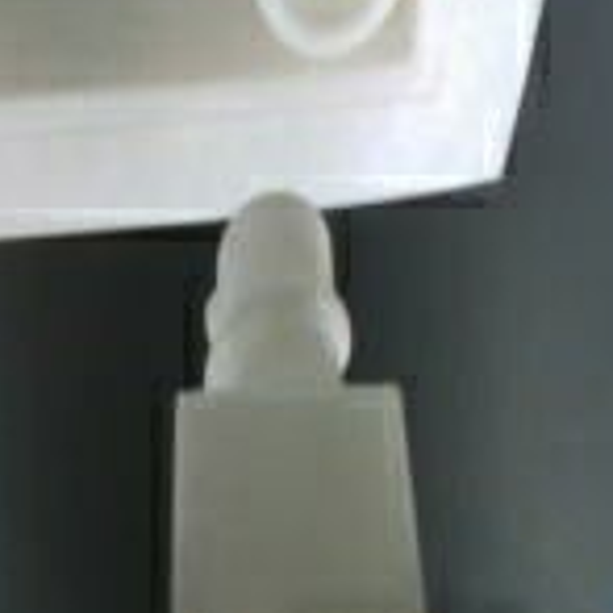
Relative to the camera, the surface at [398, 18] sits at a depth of 5.9 in.
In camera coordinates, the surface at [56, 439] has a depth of 10.6 in.
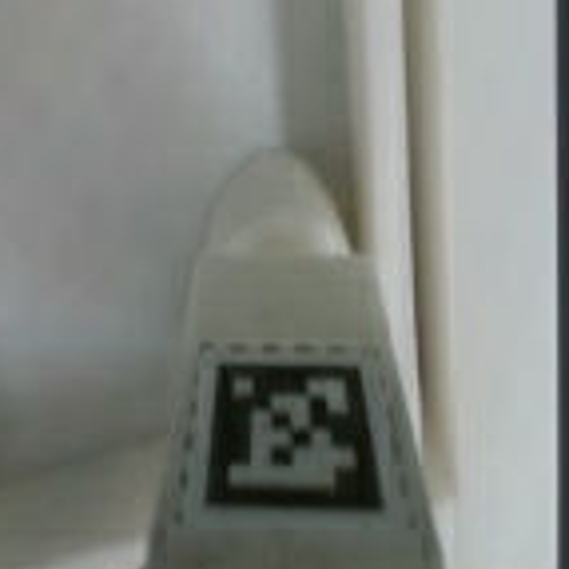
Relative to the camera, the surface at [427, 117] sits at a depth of 4.6 in.
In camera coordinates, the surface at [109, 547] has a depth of 5.1 in.
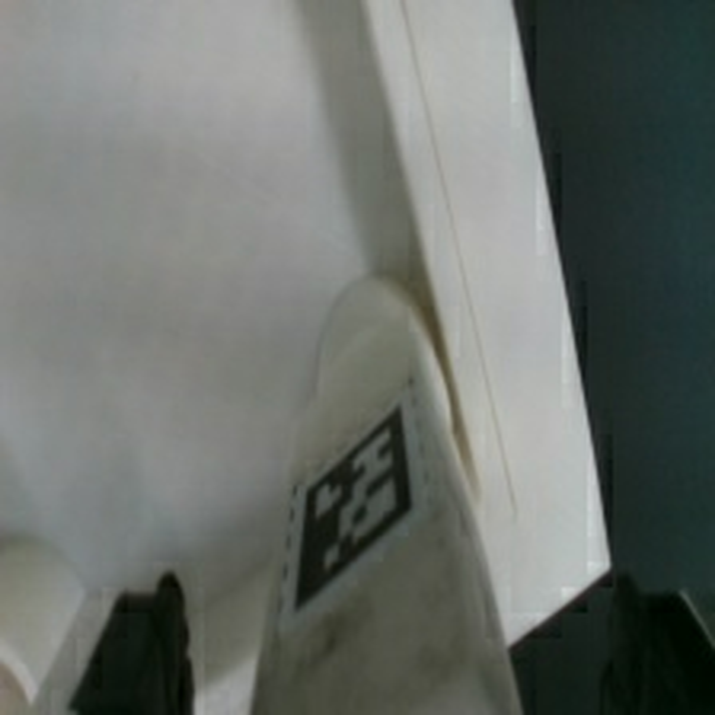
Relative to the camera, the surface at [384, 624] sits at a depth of 2.5 in.
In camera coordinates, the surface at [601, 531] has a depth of 5.1 in.
